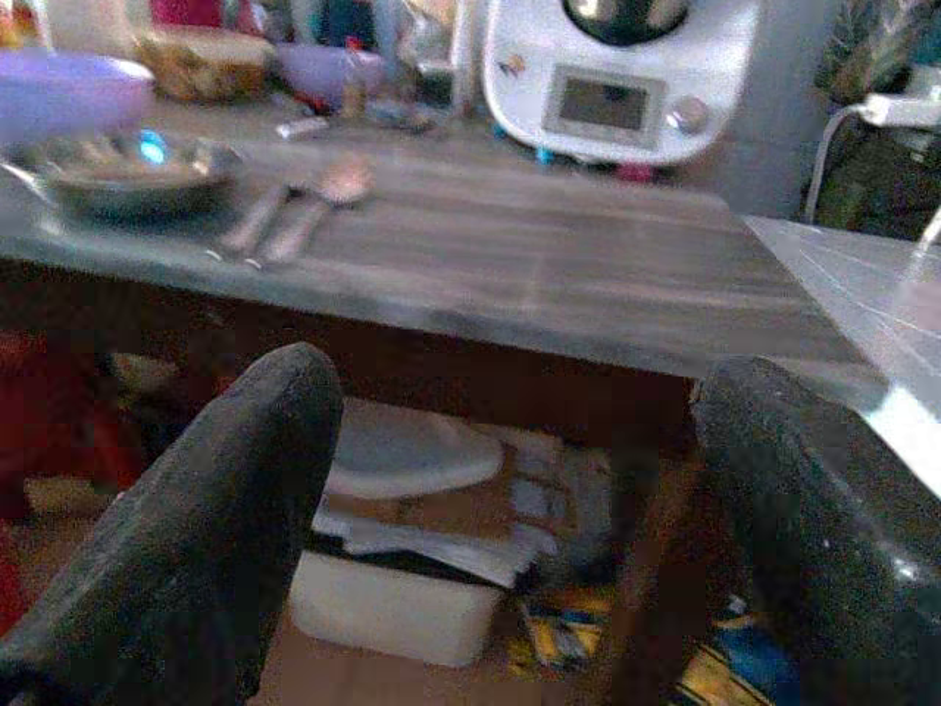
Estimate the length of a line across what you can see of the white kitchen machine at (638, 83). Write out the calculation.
True size ≈ 28.7 cm
Edges: (484, 83), (744, 83)
Apparent size = 744 − 484 = 260 px
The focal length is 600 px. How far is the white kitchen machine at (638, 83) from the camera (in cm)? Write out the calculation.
Distance = focal length × true size / apparent size = 600 × 28.7 / 260 = 66.2 cm
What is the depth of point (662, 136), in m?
0.676
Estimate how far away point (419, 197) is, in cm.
52.0
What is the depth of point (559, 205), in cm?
59.6
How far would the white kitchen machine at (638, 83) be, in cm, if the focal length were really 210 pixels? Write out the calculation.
Distance = focal length × true size / apparent size = 210 × 28.7 / 260 = 23.2 cm
